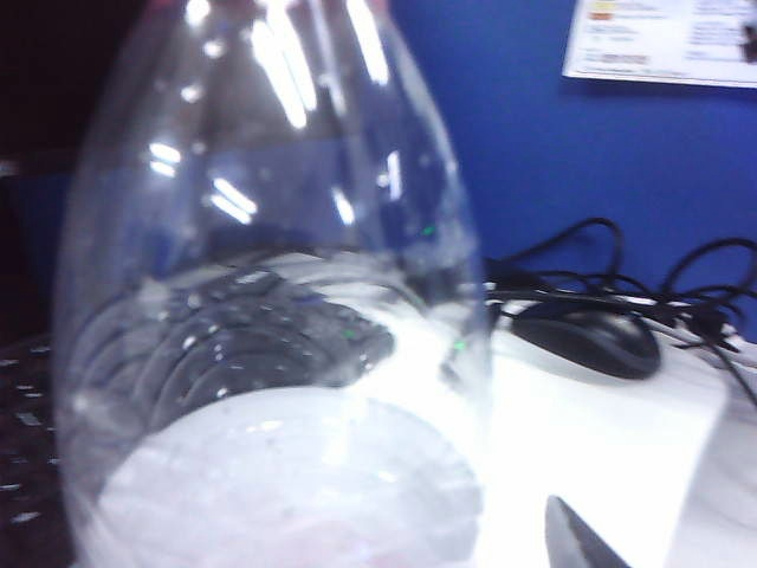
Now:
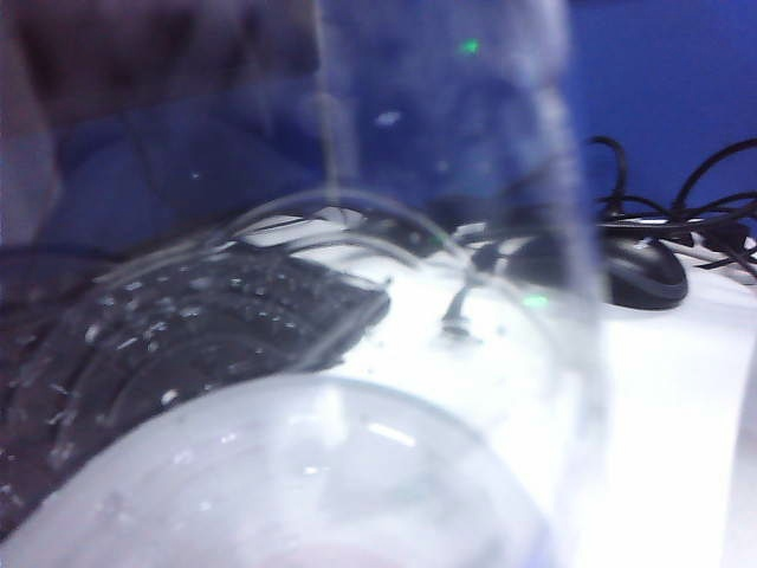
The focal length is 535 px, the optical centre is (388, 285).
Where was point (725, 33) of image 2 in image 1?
[719, 143]
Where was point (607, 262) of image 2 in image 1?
[592, 331]
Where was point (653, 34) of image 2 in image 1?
[655, 136]
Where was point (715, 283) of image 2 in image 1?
[687, 362]
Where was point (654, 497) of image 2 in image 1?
[603, 535]
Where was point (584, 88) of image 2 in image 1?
[591, 174]
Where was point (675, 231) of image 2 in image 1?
[656, 312]
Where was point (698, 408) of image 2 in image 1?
[653, 467]
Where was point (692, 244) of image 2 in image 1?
[673, 325]
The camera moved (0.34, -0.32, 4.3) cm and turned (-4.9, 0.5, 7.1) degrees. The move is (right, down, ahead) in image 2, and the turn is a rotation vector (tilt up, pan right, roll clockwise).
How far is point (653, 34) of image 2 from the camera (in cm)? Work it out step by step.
Same point in image 1: (655, 136)
Lens distortion: small
Corrected for the turn = (655, 136) rotated by (4.9, -0.5, -7.1) degrees = (633, 53)
Shift in x = 633 - 653 = -20 px
Pixels from centre = 633 - 388 = 245 px
Depth = (focal length × move right - pixels from centre × move ahead) / shift = (535 × 0.34 - 245 × 4.3) / (-20) = (181.9 - 1053.5) / (-20) = -871.6 / (-20) = 43.6 cm
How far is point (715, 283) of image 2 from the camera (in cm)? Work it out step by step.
Same point in image 1: (687, 362)
Lens distortion: small
Corrected for the turn = (687, 362) rotated by (4.9, -0.5, -7.1) degrees = (684, 279)
Shift in x = 684 - 715 = -31 px
Pixels from centre = 684 - 388 = 296 px
Depth = (focal length × move right - pixels from centre × move ahead) / shift = (535 × 0.34 - 296 × 4.3) / (-31) = (181.9 - 1272.8) / (-31) = -1090.9 / (-31) = 35.2 cm
